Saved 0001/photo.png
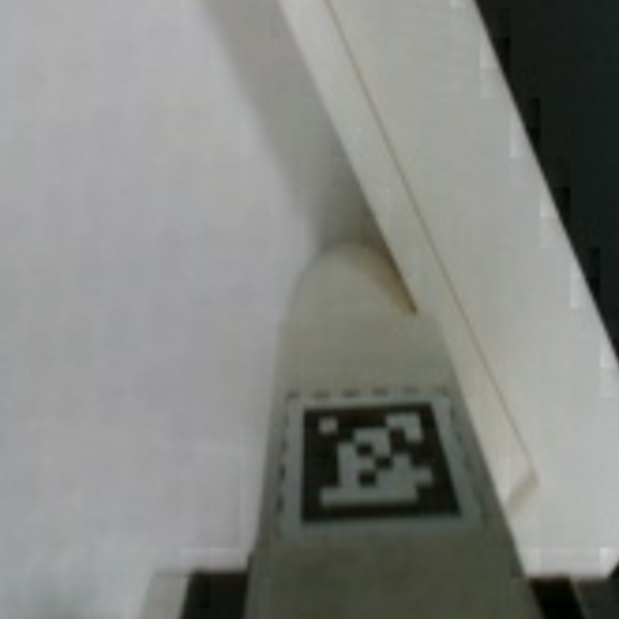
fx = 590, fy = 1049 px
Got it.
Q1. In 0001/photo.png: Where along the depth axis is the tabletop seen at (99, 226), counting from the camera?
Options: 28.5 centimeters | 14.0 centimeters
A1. 14.0 centimeters

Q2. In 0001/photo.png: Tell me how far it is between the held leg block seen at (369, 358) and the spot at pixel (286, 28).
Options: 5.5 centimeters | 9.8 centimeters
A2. 5.5 centimeters

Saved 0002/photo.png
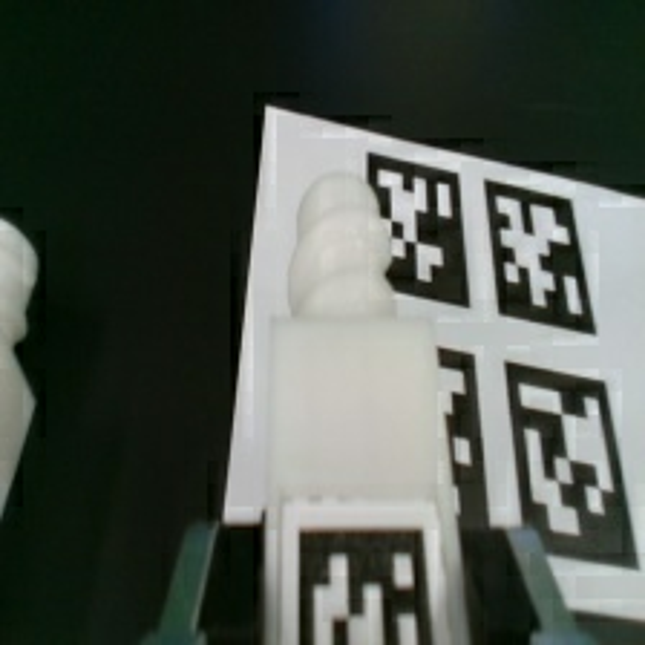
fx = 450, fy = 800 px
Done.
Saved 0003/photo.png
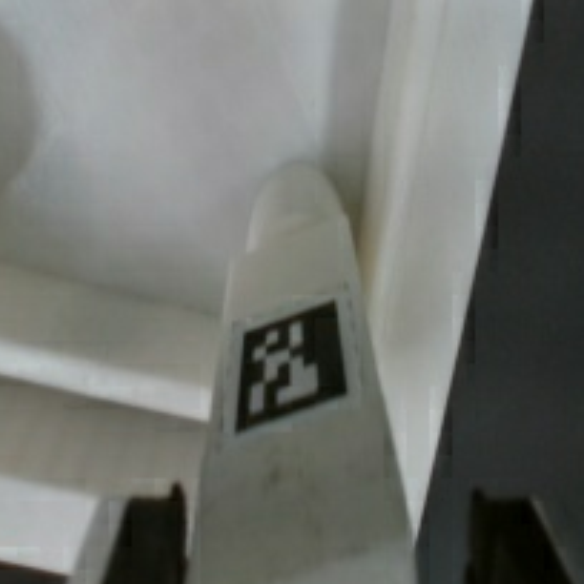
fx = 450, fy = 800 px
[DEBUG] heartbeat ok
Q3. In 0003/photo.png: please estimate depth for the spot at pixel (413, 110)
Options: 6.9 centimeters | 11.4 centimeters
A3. 11.4 centimeters

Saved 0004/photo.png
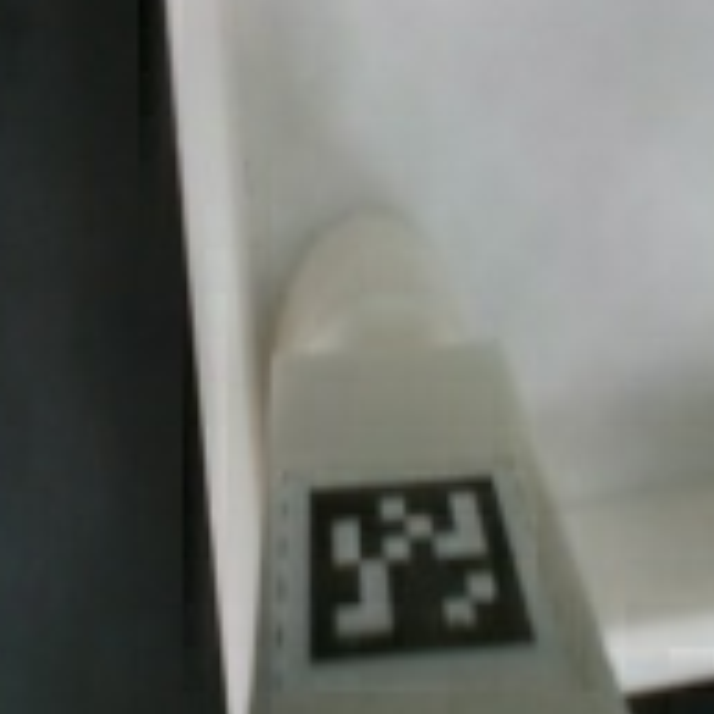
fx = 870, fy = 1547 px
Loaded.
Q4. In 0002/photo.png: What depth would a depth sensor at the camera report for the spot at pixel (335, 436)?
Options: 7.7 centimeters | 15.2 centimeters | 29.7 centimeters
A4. 7.7 centimeters

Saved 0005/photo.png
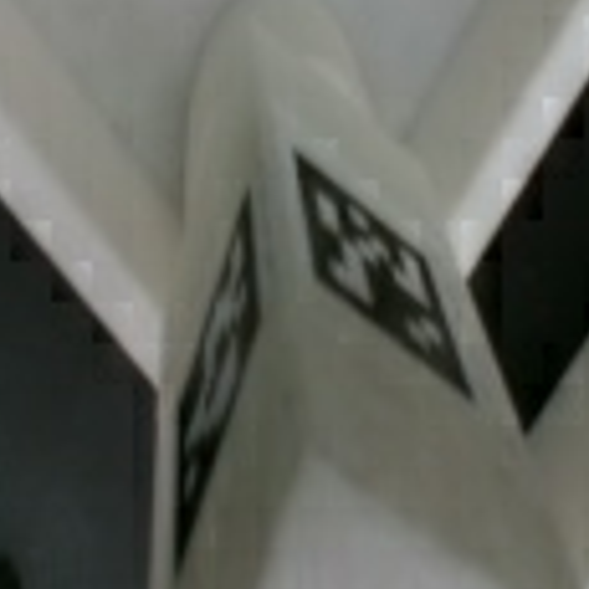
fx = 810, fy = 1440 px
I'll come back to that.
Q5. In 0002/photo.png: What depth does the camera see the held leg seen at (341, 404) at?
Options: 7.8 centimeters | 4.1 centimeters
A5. 7.8 centimeters

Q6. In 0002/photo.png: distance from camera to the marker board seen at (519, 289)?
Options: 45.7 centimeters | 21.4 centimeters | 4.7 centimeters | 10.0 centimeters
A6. 21.4 centimeters

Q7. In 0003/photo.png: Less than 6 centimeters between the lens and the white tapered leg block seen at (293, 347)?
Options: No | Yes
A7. No

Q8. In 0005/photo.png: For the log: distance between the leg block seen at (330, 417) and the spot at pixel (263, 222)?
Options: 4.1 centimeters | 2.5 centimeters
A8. 2.5 centimeters

